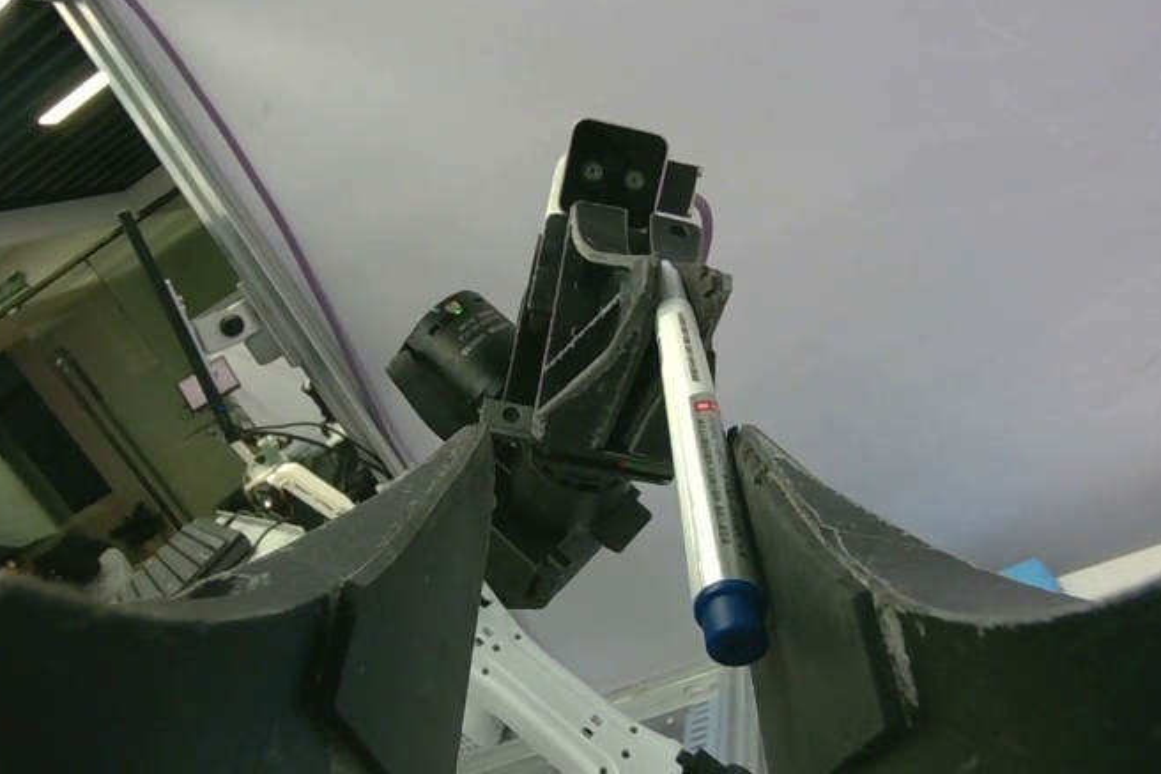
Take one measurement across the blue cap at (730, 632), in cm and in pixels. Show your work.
Real span ≈ 1.2 cm
Endpoints: (728, 579), (732, 664)
Span in the image = √((732 − 728)² + (664 − 579)²) = 85 px
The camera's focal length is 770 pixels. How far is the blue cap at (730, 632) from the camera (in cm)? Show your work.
Depth = focal length × real span / span in the image = 770 × 1.2 / 85 = 10.9 cm
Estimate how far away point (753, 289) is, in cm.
70.4
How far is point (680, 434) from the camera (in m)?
0.142
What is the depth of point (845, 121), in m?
0.641
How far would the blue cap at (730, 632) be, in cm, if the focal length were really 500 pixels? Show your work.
Depth = focal length × real span / span in the image = 500 × 1.2 / 85 = 7.1 cm
